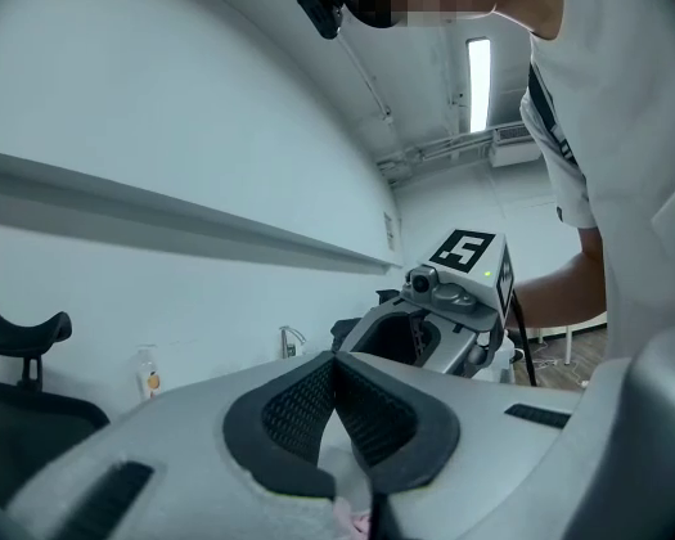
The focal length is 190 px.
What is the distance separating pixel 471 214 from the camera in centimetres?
267.8

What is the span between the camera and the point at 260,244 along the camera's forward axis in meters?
0.968

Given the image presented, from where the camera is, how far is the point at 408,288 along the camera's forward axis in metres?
0.206

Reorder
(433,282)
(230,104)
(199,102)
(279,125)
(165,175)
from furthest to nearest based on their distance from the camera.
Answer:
1. (279,125)
2. (230,104)
3. (199,102)
4. (165,175)
5. (433,282)

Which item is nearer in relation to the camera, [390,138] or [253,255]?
[253,255]

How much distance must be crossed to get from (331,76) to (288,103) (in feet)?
2.636

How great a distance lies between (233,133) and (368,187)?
5.684ft

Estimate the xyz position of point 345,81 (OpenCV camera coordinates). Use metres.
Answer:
(0.090, -1.830, 1.427)

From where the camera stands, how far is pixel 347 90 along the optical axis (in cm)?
153.3

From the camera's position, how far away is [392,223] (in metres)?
2.867

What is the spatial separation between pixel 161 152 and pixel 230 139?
32.6cm

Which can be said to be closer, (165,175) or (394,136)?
(165,175)

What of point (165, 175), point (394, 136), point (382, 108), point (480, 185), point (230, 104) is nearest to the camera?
point (165, 175)

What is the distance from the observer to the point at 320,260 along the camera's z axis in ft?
4.683

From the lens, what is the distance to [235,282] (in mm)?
830

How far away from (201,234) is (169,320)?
36.3 cm

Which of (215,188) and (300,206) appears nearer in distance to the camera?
(215,188)

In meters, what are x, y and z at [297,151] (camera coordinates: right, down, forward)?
(-0.249, -0.750, 1.091)

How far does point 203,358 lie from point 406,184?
3.622 meters

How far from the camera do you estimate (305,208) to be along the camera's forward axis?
109.2 centimetres

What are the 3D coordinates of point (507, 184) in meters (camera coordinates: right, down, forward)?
(2.696, -1.306, 2.367)

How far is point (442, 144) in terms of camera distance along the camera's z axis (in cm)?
236.2

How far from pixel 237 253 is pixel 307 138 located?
975mm
